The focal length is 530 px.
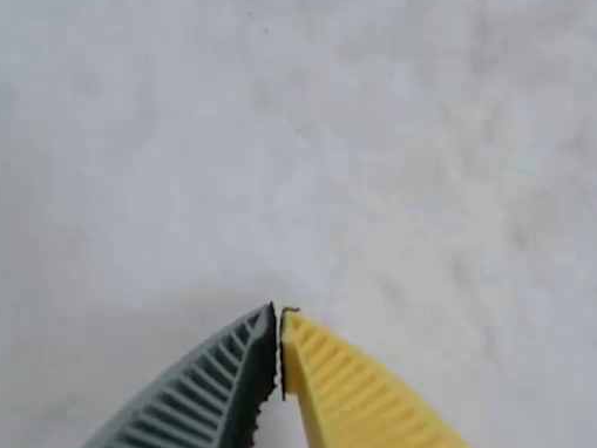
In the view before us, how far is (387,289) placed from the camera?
5.52 inches

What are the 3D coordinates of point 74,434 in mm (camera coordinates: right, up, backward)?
(-60, -56, -143)

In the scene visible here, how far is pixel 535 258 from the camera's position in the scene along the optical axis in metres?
0.138

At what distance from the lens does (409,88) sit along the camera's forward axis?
0.492 ft

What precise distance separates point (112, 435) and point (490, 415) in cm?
9.2

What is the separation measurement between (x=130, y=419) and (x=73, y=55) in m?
0.119

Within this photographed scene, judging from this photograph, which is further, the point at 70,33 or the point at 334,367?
the point at 70,33

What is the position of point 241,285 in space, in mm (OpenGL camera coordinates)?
(-16, -17, -145)

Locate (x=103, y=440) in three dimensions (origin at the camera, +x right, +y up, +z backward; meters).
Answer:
(-0.032, -0.035, -0.087)

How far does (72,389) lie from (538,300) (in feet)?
0.415

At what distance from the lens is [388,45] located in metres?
0.153

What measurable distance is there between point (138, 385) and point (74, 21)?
0.365ft

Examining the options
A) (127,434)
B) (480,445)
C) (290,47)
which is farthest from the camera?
(290,47)

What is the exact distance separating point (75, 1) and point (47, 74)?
25 mm

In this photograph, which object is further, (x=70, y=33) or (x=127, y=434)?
(x=70, y=33)

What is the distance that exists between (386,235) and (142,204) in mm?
70

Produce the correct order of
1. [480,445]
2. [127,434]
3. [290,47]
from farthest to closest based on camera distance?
[290,47] → [480,445] → [127,434]

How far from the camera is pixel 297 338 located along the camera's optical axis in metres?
0.118

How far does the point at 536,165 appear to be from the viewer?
0.466 feet

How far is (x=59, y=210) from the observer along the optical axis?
0.155 meters

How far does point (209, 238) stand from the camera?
148mm

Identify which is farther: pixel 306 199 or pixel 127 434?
pixel 306 199

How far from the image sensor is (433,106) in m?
0.148
